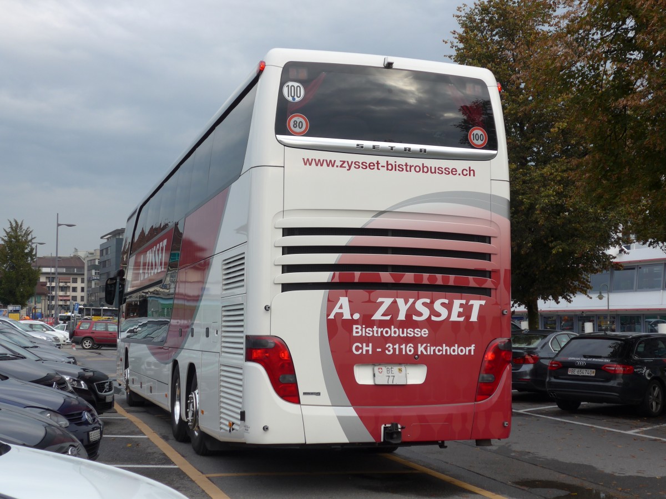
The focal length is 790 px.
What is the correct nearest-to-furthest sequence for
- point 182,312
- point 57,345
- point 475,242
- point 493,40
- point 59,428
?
1. point 59,428
2. point 475,242
3. point 182,312
4. point 493,40
5. point 57,345

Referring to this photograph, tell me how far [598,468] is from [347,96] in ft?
17.1

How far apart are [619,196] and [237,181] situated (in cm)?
921

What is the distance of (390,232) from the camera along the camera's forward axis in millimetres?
7543

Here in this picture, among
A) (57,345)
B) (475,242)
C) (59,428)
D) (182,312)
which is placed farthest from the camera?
(57,345)

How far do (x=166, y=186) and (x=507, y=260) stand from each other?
6.99m

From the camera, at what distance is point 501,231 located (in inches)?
312

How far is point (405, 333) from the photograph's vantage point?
7.43m

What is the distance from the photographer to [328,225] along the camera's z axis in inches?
290

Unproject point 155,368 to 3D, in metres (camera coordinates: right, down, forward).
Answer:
(-2.88, 1.93, 12.81)

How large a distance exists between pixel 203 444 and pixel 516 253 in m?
19.3

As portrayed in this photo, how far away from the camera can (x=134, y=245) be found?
16.3 m

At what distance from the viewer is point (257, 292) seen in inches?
284

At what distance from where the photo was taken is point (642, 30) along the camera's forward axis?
12.4 m

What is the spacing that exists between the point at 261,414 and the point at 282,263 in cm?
137

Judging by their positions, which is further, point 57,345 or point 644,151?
point 57,345

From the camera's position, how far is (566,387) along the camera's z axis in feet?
48.3

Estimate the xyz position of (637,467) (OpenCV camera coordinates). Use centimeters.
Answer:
(360, 258, 936)

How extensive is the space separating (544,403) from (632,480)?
29.1 ft

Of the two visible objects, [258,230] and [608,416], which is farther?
[608,416]

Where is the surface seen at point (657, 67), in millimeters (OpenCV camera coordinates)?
(5255, -2939, 12797)

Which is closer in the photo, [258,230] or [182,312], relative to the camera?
[258,230]

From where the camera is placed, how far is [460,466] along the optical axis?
919cm
